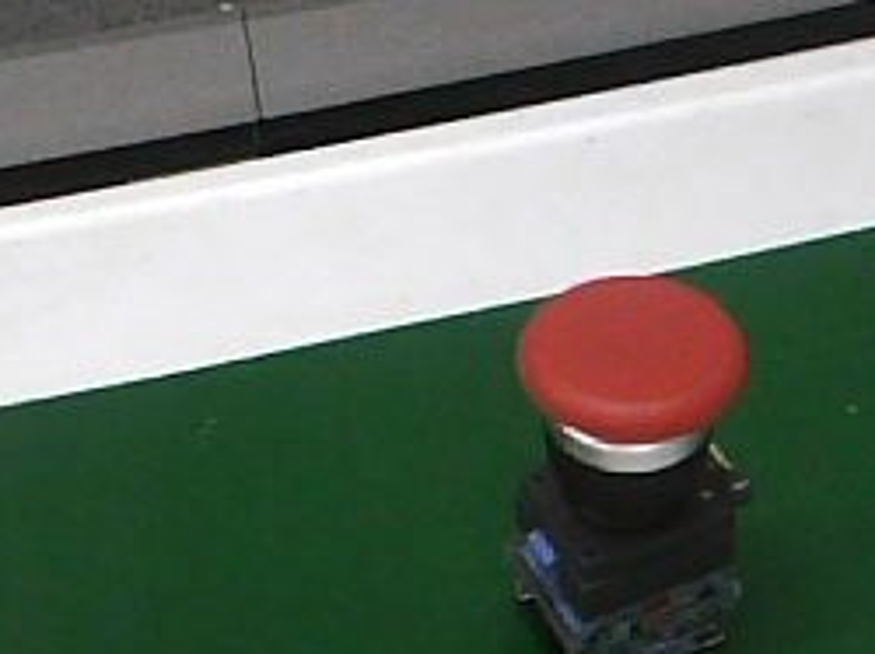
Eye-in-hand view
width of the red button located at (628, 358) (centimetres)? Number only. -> 3.7
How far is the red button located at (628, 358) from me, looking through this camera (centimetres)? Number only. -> 28.2
